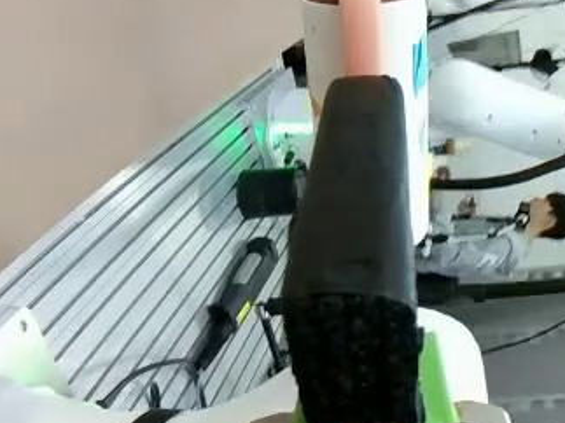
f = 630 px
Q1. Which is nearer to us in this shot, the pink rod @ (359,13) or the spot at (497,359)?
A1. the pink rod @ (359,13)

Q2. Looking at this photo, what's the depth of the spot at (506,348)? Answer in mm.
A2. about 3723 millimetres

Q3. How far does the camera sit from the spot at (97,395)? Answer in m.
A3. about 0.621 metres

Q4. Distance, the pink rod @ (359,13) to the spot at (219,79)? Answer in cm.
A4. about 49.9 centimetres

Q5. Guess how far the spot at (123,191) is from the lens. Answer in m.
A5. about 0.707 metres

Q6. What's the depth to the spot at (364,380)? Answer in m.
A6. about 0.096 metres

